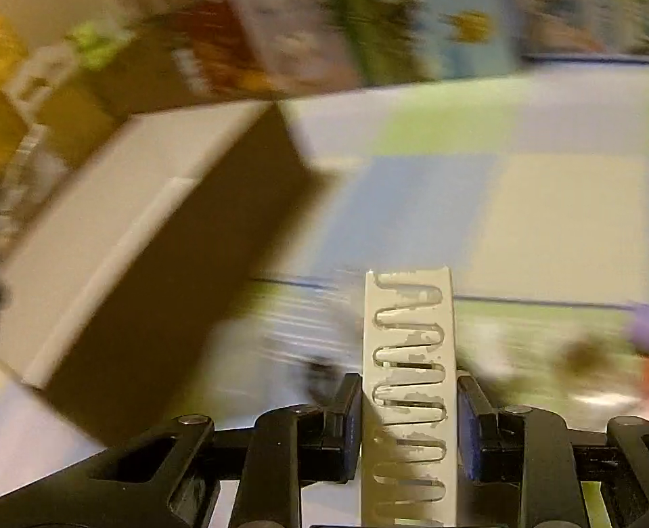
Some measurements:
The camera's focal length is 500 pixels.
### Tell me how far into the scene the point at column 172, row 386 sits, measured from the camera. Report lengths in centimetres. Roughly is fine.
40 centimetres

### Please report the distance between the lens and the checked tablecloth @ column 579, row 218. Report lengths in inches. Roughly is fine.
14 inches

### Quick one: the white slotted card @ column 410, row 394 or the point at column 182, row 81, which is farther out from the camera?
the point at column 182, row 81

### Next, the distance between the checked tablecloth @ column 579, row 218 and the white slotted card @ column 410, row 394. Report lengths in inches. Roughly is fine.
12 inches

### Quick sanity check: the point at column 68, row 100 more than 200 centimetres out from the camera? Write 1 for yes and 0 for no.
0

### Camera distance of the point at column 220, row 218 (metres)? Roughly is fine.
0.42 metres

